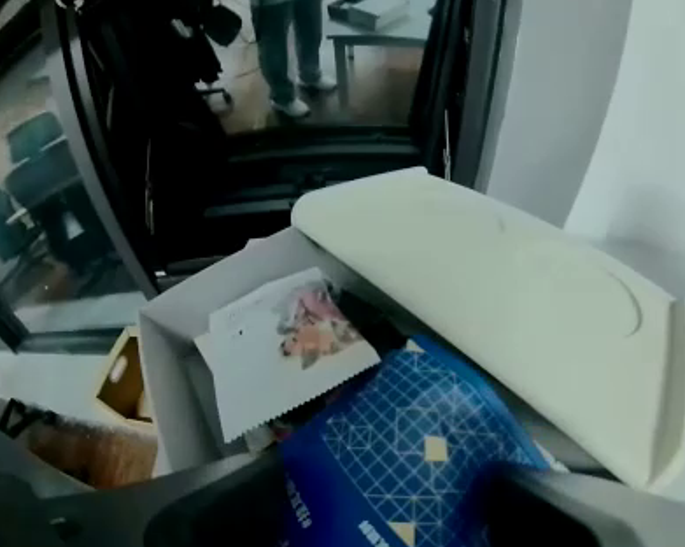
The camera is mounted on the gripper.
Along the camera's viewing axis, point (626, 274) is 115 millimeters out.
From where the picture was taken, point (225, 425) is about 117 millimeters away.
The photo places point (184, 340) at a depth of 183 millimeters.
Of point (550, 125) and point (223, 355), nearest the camera position is point (223, 355).
